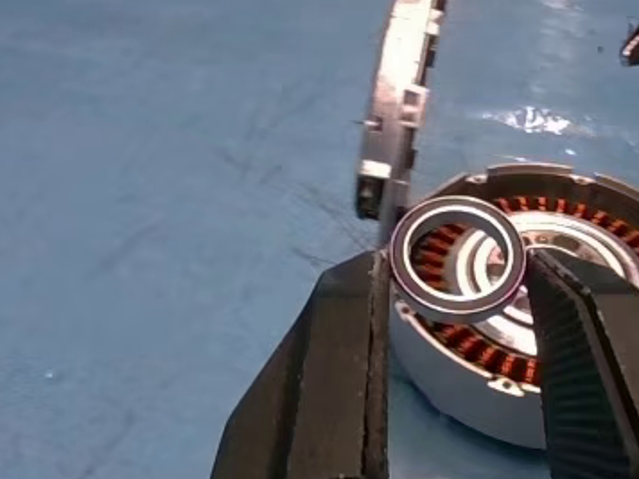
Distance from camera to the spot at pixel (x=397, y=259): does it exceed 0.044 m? yes
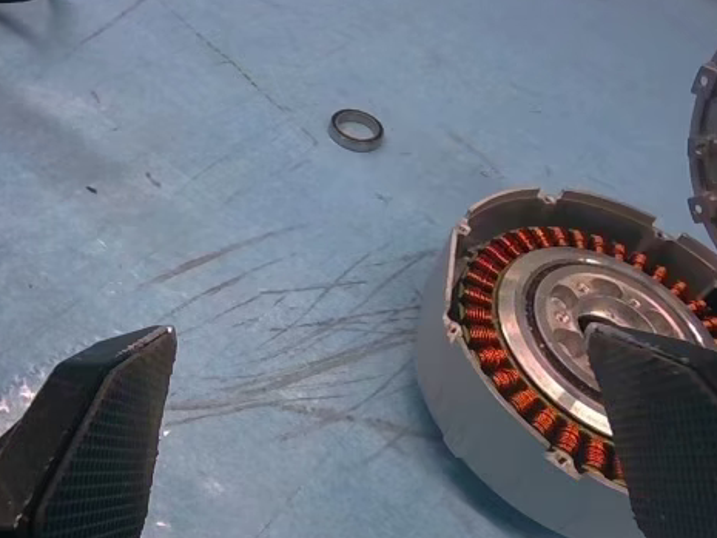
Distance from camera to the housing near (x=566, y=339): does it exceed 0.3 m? no
